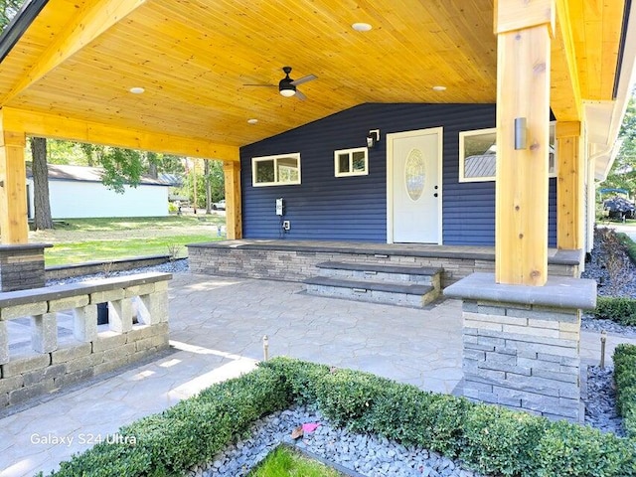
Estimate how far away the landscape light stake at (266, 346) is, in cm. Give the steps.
Edges: (265, 335), (266, 361)
True size ≈ 20.1 cm
Size in pixels = √((266 - 265)² + (361 - 335)²) = 26 px
Focal length ≈ 400 px
Depth = focal length × true size / size in pixels = 400 × 20.1 / 26 = 309.2 cm
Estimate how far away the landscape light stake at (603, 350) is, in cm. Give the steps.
Edges: (603, 331), (602, 369)
True size ≈ 29.2 cm
Size in pixels = √((603 - 602)² + (369 - 331)²) = 38 px
Depth = focal length × true size / size in pixels = 400 × 29.2 / 38 = 307.4 cm
